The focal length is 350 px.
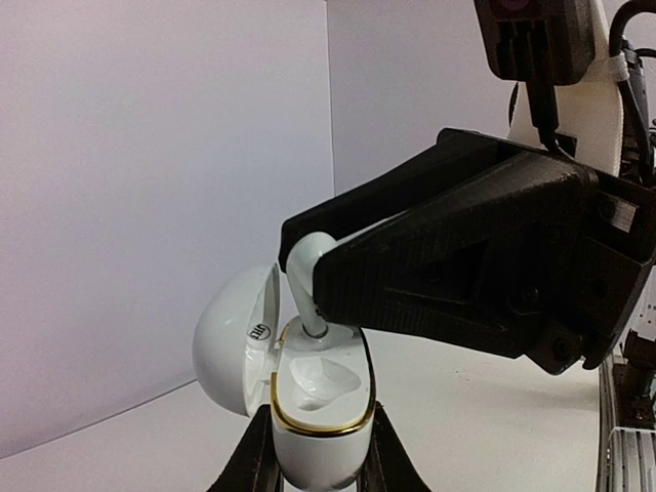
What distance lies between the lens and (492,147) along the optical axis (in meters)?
0.11

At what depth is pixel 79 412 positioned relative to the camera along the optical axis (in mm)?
463

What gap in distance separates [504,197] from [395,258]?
3.3 centimetres

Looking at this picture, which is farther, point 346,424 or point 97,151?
point 97,151

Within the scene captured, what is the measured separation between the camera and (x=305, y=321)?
8.9 cm

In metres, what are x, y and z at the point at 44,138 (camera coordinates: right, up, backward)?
(-0.414, 0.153, -0.400)

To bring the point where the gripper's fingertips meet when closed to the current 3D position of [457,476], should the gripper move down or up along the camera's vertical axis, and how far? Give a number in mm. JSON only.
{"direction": "down", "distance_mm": 265}

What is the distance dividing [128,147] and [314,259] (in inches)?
21.99

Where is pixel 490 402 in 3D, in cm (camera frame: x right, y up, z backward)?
(30.2, -28.5, -51.6)

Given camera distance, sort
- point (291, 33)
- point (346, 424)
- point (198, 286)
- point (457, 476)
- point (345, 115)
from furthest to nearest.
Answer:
point (345, 115)
point (291, 33)
point (198, 286)
point (457, 476)
point (346, 424)

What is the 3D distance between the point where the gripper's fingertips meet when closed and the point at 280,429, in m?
0.04

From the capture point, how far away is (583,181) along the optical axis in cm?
7.8

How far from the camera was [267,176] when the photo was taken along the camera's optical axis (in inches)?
30.59

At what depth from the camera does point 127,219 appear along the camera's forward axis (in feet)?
1.75

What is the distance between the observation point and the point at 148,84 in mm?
522

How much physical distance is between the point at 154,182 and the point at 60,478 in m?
0.51

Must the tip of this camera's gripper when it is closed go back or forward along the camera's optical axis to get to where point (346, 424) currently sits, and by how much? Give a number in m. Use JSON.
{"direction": "back", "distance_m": 0.032}

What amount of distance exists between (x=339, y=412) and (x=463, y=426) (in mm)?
531

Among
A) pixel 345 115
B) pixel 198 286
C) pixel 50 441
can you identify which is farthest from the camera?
pixel 345 115

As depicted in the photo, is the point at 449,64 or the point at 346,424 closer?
the point at 346,424

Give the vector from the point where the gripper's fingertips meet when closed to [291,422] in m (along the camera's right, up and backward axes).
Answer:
(-0.005, 0.017, 0.031)

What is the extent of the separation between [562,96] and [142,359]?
0.69 metres

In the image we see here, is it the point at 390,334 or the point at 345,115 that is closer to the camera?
the point at 390,334

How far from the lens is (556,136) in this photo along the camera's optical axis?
0.10m

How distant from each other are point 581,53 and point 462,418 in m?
0.56

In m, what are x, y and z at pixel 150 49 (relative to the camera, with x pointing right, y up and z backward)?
(-0.299, 0.339, -0.509)

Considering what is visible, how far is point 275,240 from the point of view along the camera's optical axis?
2.691 ft
